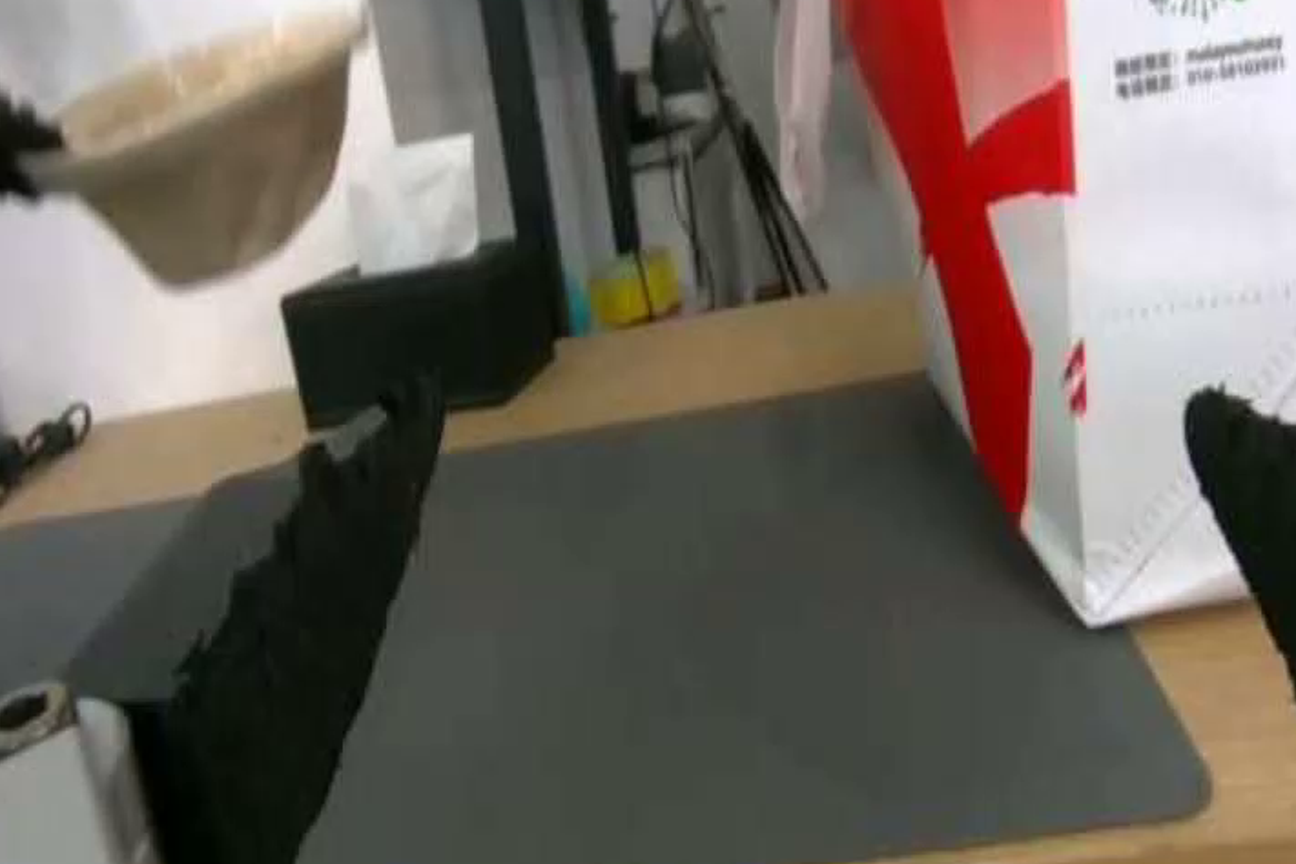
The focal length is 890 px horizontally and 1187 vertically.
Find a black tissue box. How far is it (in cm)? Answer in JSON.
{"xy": [465, 321], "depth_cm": 75.4}
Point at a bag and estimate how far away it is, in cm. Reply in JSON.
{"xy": [1231, 39], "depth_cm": 31.4}
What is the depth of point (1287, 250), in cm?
32.4
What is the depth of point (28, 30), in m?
0.911
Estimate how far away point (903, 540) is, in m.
0.454
